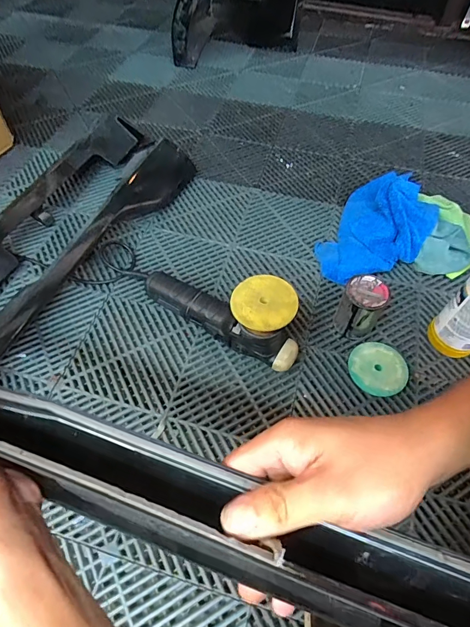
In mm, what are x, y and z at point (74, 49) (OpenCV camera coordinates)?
(-532, -877, 1288)

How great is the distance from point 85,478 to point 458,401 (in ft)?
0.726

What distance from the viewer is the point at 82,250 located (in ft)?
2.697

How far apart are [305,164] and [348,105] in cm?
30.7

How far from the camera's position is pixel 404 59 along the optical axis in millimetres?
1286

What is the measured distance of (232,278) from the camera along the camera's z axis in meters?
0.796

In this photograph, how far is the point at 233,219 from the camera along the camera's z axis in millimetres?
886

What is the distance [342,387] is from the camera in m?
0.666

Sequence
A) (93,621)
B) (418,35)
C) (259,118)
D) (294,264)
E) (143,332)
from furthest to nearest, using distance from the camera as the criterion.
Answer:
(418,35) → (259,118) → (294,264) → (143,332) → (93,621)

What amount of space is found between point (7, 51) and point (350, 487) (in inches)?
64.91

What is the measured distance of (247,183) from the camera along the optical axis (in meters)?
0.943

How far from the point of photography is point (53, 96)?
3.799 feet

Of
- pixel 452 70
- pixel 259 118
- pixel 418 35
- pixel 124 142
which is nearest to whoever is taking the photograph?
pixel 124 142

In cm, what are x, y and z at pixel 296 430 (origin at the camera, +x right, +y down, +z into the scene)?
(3.5, 6.8, 22.4)

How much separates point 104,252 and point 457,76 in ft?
3.985

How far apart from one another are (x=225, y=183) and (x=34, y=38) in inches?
39.31

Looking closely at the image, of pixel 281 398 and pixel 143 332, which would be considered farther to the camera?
pixel 143 332

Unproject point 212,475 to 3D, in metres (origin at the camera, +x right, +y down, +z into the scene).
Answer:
(-0.013, 0.098, 0.234)

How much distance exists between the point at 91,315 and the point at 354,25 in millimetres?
1387

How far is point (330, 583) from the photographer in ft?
0.602

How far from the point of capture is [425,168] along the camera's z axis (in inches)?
38.96

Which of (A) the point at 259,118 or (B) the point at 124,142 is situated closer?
(B) the point at 124,142
